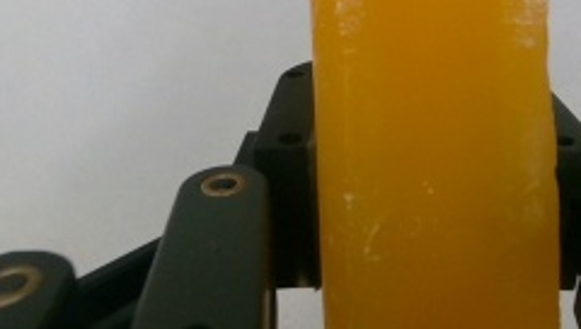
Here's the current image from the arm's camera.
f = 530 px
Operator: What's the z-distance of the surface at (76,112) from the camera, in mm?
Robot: 248 mm
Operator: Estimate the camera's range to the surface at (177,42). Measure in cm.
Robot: 24.8 cm
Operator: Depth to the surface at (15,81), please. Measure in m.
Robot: 0.259 m
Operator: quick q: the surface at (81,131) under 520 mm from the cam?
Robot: Yes
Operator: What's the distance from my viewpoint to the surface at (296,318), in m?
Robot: 0.206 m
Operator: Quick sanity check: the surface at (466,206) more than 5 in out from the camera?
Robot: No
